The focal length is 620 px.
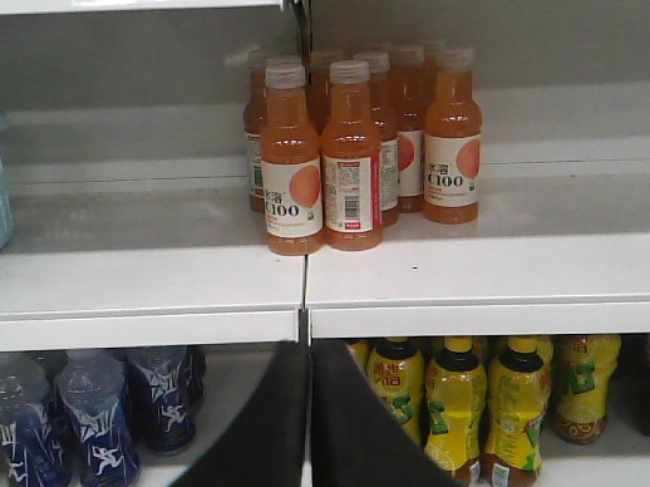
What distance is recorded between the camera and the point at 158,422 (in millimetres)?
815

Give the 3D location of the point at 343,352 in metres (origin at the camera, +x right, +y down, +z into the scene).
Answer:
(0.003, 0.020, 0.113)

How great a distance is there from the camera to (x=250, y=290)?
0.621 meters

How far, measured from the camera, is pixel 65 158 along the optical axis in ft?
2.923

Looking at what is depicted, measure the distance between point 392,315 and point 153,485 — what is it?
1.366ft

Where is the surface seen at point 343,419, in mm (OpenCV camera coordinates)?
(3, 25, 89)

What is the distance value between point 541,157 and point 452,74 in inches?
10.17

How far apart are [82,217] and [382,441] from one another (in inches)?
31.49

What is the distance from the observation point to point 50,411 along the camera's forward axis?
744 mm

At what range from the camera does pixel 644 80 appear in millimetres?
844

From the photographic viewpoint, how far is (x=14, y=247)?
73.2 cm

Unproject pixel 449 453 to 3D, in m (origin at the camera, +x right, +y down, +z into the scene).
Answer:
(0.145, 0.244, 0.738)

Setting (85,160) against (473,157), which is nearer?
(473,157)

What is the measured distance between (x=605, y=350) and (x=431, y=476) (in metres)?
0.773

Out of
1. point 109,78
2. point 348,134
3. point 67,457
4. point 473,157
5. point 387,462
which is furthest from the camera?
point 109,78

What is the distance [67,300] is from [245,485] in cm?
59.3

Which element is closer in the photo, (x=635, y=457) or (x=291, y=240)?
(x=291, y=240)

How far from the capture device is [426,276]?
631mm

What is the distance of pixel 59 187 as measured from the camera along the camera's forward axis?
900 millimetres

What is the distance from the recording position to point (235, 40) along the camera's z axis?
0.829m

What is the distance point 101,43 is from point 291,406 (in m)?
0.845

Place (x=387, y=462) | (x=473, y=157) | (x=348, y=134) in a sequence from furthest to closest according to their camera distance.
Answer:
1. (x=473, y=157)
2. (x=348, y=134)
3. (x=387, y=462)
